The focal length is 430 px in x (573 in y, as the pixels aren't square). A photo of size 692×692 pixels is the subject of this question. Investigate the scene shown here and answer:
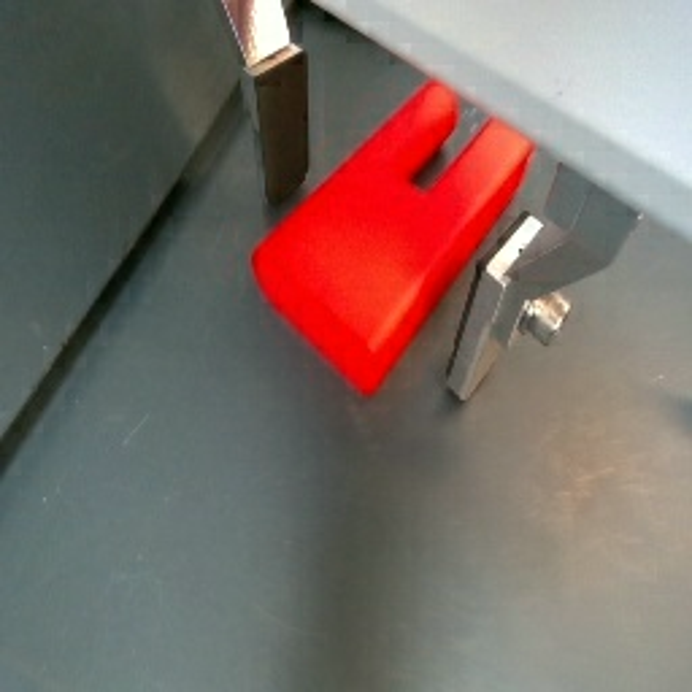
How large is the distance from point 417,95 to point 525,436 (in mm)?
110

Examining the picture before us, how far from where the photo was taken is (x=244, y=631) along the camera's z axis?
105 mm

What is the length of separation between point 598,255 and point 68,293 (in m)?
0.147

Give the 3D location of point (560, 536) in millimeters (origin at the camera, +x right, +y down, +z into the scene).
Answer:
(62, 39, 116)

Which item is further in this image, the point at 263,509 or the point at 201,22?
the point at 201,22

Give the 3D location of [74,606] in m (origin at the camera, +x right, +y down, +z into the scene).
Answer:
(-0.067, 0.049, 0.106)

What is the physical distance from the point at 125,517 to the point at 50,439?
33 millimetres

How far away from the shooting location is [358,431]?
12.9 cm

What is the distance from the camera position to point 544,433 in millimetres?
129

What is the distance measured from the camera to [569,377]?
138mm

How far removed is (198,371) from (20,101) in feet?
0.269

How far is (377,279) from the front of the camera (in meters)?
0.127

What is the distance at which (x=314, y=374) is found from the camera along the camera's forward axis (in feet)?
0.450

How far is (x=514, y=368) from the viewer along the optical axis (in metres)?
0.140

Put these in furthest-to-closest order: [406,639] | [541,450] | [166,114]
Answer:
[166,114]
[541,450]
[406,639]

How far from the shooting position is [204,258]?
0.518 feet

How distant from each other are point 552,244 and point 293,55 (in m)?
0.100

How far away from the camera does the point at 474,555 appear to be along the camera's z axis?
0.373 ft

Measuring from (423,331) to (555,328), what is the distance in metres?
0.045

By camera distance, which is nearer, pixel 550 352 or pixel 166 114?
pixel 550 352

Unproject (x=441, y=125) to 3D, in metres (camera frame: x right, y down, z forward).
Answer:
(0.043, -0.069, 0.173)

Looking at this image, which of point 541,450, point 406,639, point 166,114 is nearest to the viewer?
point 406,639
